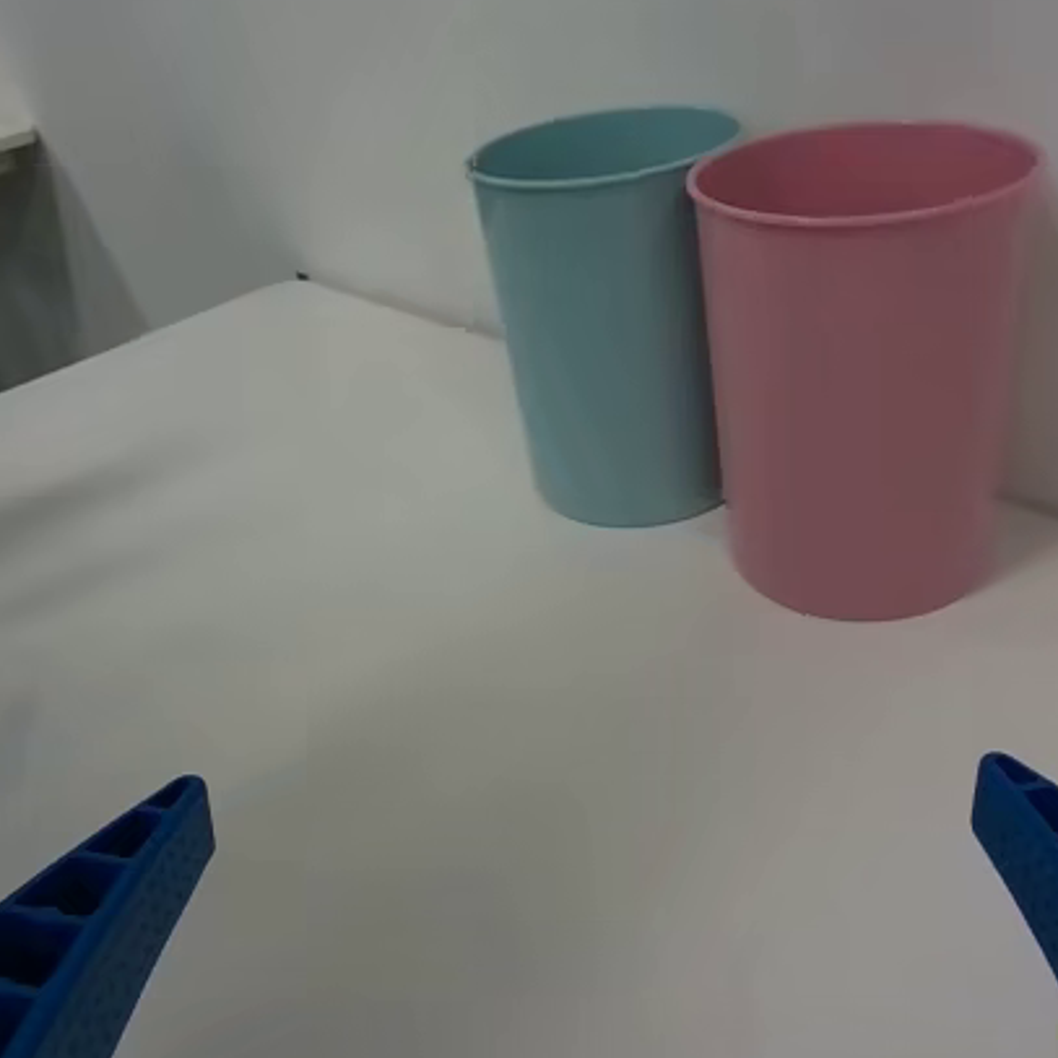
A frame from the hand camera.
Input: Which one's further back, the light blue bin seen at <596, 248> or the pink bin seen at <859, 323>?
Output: the light blue bin
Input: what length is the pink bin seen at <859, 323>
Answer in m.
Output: 0.262 metres
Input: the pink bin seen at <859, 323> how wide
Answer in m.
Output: 0.142 metres
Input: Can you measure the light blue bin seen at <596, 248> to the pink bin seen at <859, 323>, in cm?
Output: 15.7 centimetres
